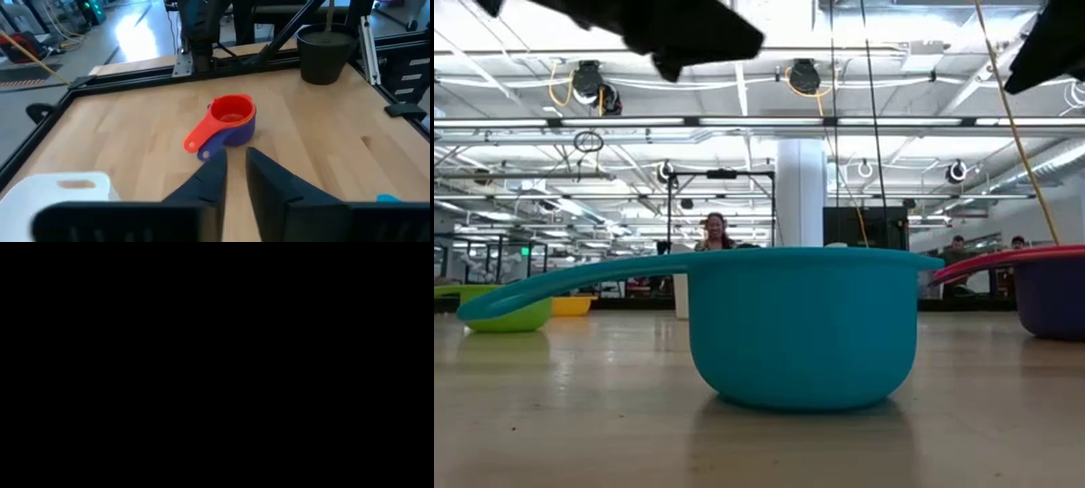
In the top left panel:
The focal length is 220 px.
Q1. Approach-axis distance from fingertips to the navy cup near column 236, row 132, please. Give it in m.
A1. 0.228

